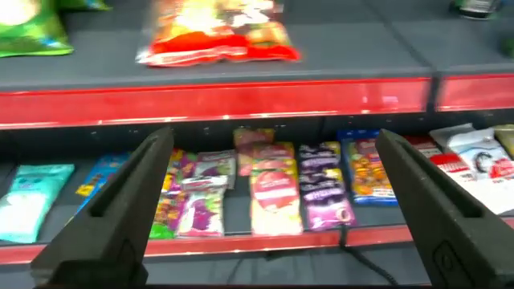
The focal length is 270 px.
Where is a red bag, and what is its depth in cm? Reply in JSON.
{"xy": [217, 36], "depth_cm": 29.6}
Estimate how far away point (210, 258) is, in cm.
90.6
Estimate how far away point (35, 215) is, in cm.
62.4
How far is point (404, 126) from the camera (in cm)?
78.2
